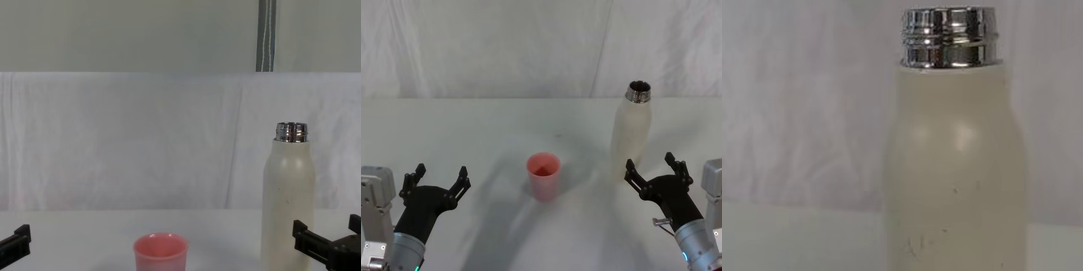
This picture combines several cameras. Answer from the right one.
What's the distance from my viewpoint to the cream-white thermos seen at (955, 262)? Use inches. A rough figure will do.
roughly 8 in

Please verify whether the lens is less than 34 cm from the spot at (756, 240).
no

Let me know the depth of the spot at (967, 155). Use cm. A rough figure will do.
roughly 19 cm

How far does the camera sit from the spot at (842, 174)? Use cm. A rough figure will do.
roughly 65 cm

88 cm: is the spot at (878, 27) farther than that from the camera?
no

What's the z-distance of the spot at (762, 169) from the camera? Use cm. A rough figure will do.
roughly 69 cm

